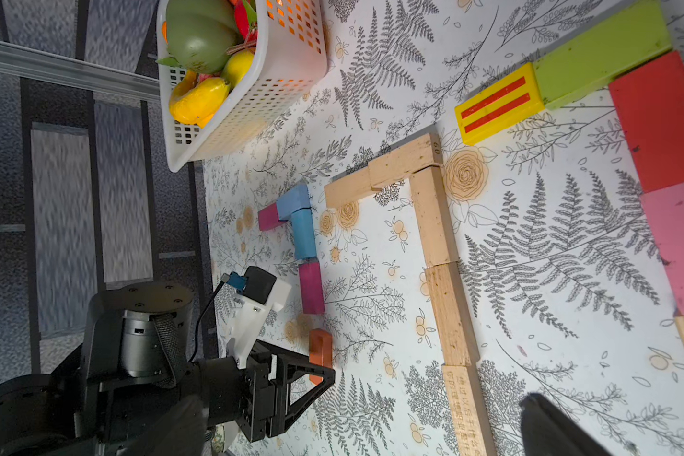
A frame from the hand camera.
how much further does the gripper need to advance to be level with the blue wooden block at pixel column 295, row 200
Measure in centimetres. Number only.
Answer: 33.0
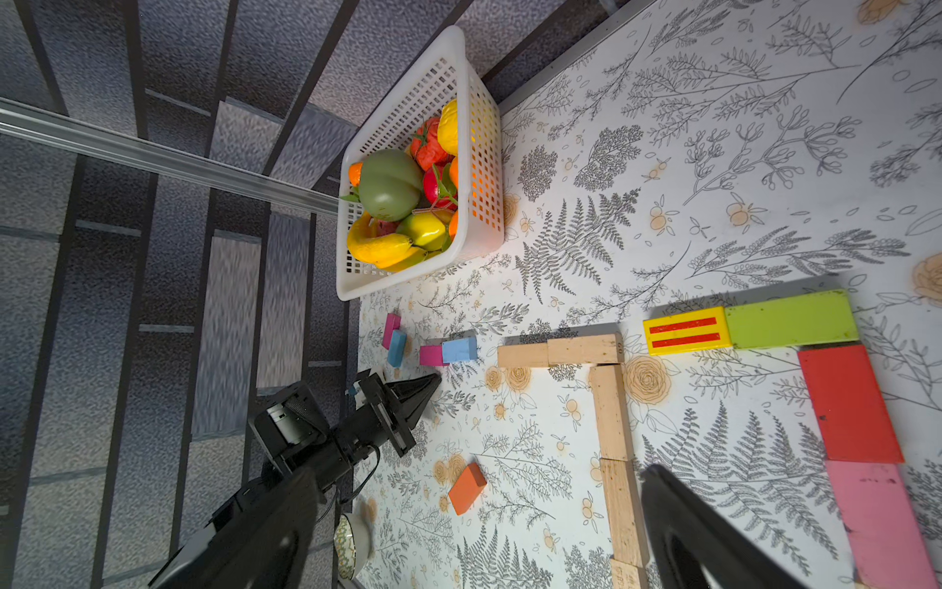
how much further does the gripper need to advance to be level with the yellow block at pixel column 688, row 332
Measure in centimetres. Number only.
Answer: 15.9
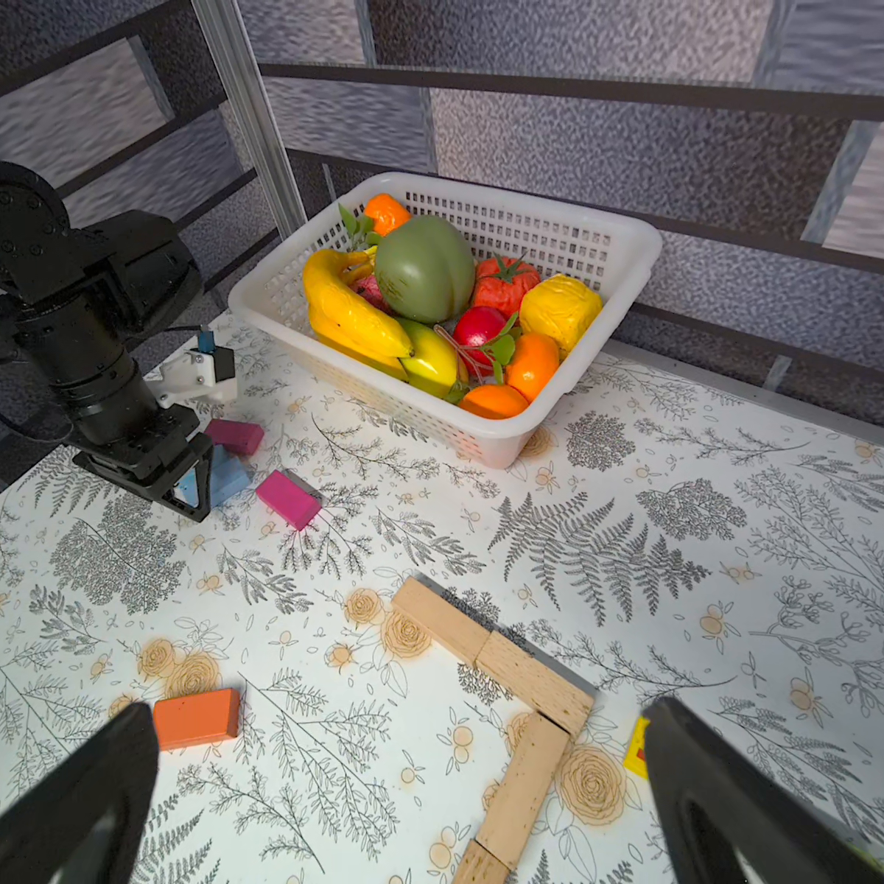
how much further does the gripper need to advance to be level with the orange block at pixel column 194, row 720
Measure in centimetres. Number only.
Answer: 17.4
